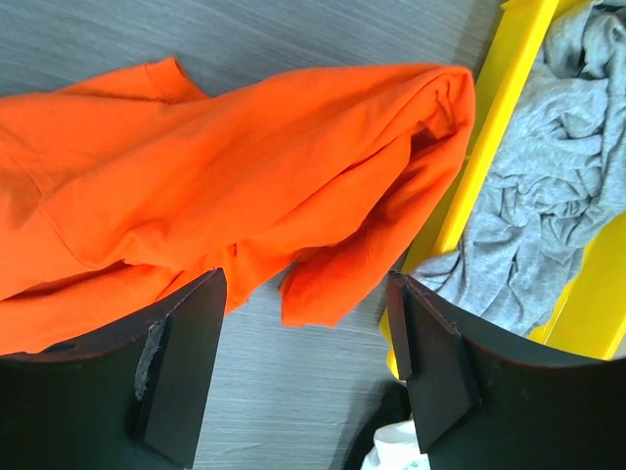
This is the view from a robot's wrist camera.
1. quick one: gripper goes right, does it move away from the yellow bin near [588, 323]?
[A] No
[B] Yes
[A] No
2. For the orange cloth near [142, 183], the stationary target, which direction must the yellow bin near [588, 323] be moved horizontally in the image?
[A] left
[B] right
[A] left
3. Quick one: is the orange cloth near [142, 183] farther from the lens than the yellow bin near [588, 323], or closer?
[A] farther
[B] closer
[B] closer
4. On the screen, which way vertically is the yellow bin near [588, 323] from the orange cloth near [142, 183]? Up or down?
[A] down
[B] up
[A] down
